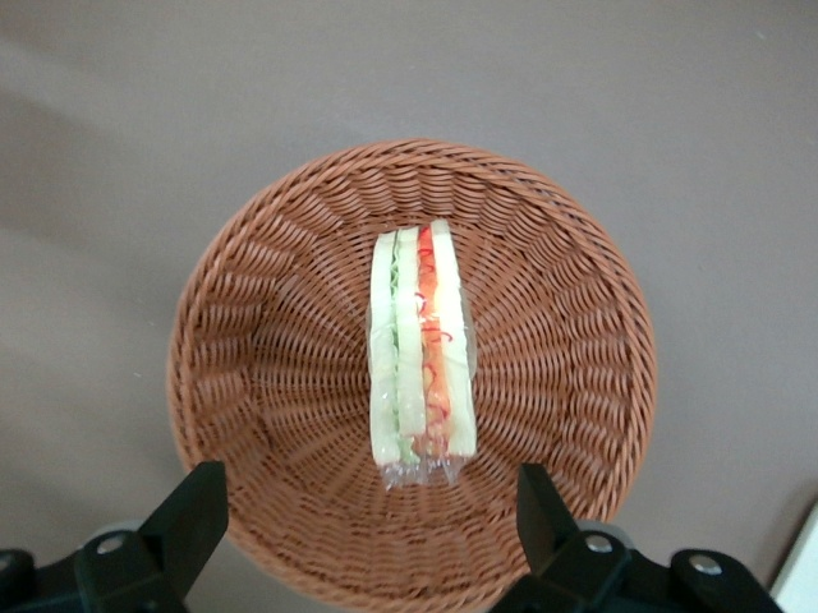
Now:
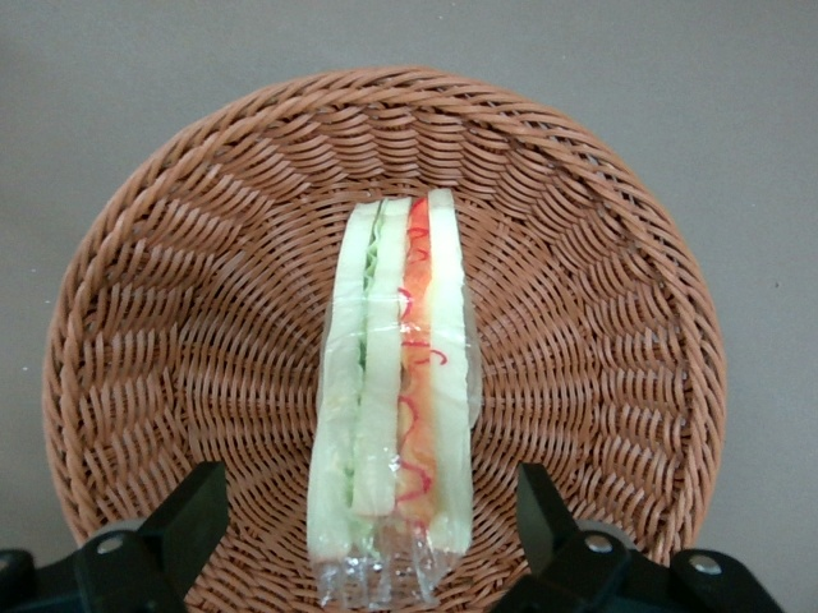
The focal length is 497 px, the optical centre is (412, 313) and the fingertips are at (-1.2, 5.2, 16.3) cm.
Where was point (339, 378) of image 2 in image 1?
[382, 355]
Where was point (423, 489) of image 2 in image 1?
[443, 418]
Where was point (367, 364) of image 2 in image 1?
[399, 344]
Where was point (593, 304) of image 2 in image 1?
[559, 294]
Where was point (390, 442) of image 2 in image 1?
[419, 391]
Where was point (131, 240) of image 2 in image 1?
[223, 274]
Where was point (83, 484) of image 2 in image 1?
[199, 450]
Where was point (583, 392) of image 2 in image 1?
[558, 361]
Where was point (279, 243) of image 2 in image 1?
[323, 266]
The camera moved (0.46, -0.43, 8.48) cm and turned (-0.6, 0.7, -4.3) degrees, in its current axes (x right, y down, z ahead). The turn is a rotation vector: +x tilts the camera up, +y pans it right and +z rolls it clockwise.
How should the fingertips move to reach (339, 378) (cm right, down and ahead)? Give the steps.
In image 1: (382, 355)
Lens distortion: small
With the camera's turn undone = (382, 355) rotated by (0.6, -0.7, 4.3) degrees = (373, 347)
Shift in x = 373 − 339 = 34 px
Pixels from centre = 373 − 412 = -39 px
Depth = (focal length × move right − pixels from centre × move ahead) / shift = (497 × 0.46 − (-39) × 8.48) / 34 = (228.62 − (-330.72)) / 34 = 559.34 / 34 = 16.5 cm
Right of the camera = (x − centre x) × depth / focal length = (339 − 412) × 16.5 / 497 = -2.4 cm
Down from the camera = (y − centre y) × depth / focal length = (378 − 313) × 16.5 / 497 = 2.2 cm
From the fingertips = (right, down, depth) − fingertips = (-2.4, 2.2, 16.5) − (-1.2, 5.2, 16.3) = (-1.2, -3.0, 0.2) cm
Would the fingertips close on that exact spot? no
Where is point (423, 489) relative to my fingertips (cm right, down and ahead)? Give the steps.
In image 1: (443, 418)
Lens distortion: small
With the camera's turn undone = (443, 418) rotated by (0.6, -0.7, 4.3) degrees = (429, 414)
Shift in y = 414 − 489 = -75 px
Pixels from centre = 414 − 313 = 101 px
Depth = (focal length × move down − pixels from centre × move ahead) / shift = (497 × (-0.43) − 101 × 8.48) / (-75) = (-213.71 − 856.48) / (-75) = -1070.19 / (-75) = 14.3 cm
Right of the camera = (x − centre x) × depth / focal length = (423 − 412) × 14.3 / 497 = 0.3 cm
Down from the camera = (y − centre y) × depth / focal length = (489 − 313) × 14.3 / 497 = 5.1 cm
From the fingertips = (right, down, depth) − fingertips = (0.3, 5.1, 14.3) − (-1.2, 5.2, 16.3) = (1.5, -0.1, -2.0) cm
Would the fingertips close on that exact spot? yes
